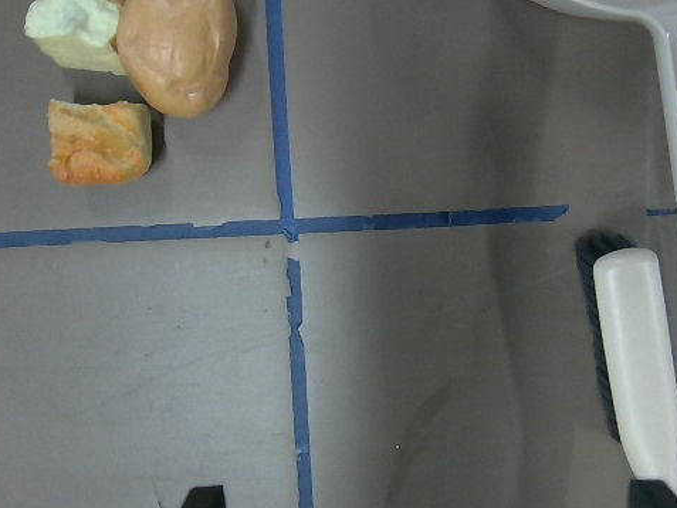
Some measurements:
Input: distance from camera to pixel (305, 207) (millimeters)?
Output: 436 mm
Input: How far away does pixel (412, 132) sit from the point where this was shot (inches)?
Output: 16.8 in
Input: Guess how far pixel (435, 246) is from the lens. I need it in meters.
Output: 0.436 m
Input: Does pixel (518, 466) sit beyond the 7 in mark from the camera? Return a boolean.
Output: True
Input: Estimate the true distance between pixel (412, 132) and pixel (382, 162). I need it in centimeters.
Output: 2.7 cm
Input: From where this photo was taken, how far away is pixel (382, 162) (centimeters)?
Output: 42.9 cm
